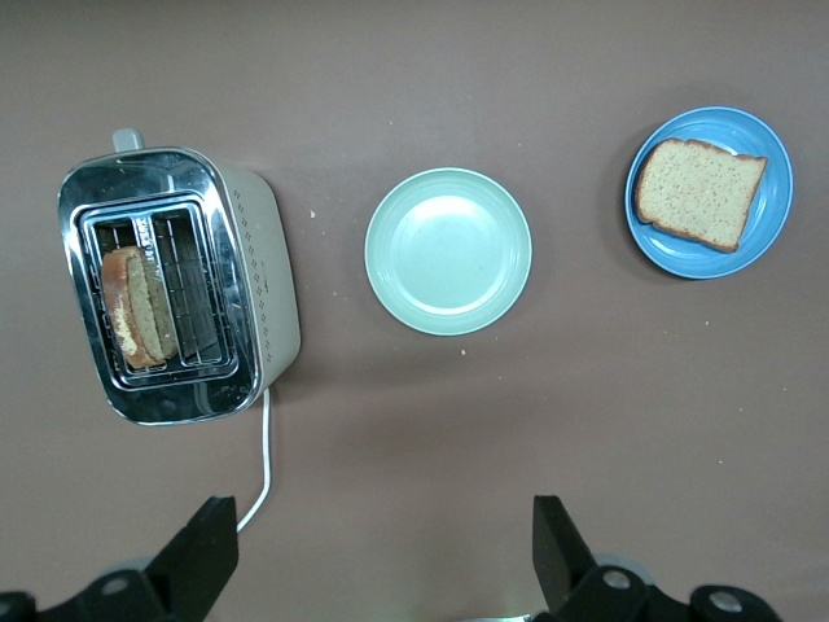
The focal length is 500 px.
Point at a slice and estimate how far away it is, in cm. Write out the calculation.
Position in the image: (694, 188)
Opposite edges: (642, 170), (749, 206)
Size in pixels = √((749 − 642)² + (206 − 170)²) = 113 px
Actual size ≈ 13.5 cm
Distance = focal length × actual size ÷ size in pixels = 500 × 13.5 ÷ 113 = 59.7 cm
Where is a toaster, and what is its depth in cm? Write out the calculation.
Position in the image: (200, 214)
Opposite edges: (153, 147), (213, 417)
Size in pixels = √((213 − 153)² + (417 − 147)²) = 277 px
Actual size ≈ 24.5 cm
Distance = focal length × actual size ÷ size in pixels = 500 × 24.5 ÷ 277 = 44.2 cm
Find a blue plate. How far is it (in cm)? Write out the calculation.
Position in the image: (735, 130)
Opposite edges: (647, 254), (771, 130)
Size in pixels = √((771 − 647)² + (254 − 130)²) = 175 px
Actual size ≈ 20.1 cm
Distance = focal length × actual size ÷ size in pixels = 500 × 20.1 ÷ 175 = 57.4 cm
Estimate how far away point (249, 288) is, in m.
0.456
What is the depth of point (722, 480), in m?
0.673
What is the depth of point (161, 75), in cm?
59.0
